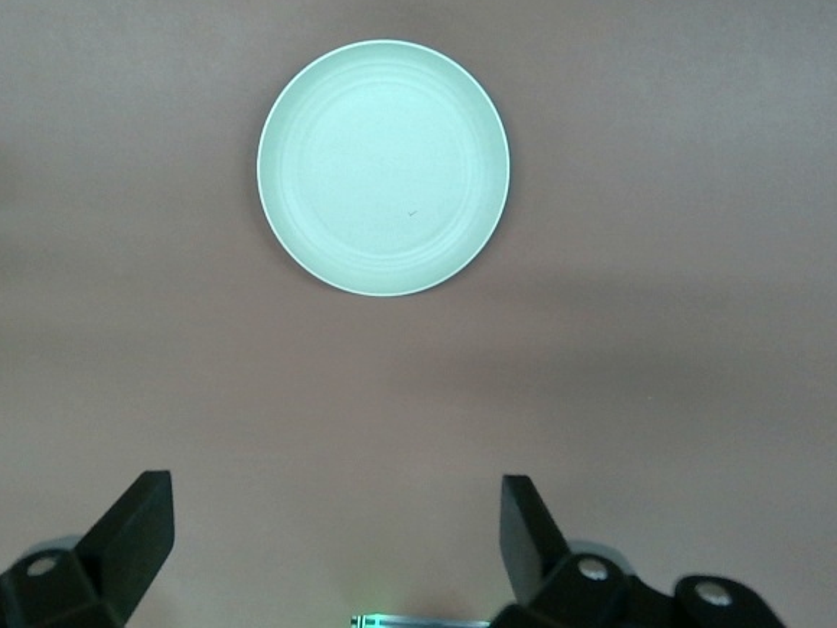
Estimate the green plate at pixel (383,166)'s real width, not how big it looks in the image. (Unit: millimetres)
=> Close to 229 millimetres.
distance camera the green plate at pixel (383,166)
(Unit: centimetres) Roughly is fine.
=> It's about 51 centimetres away.
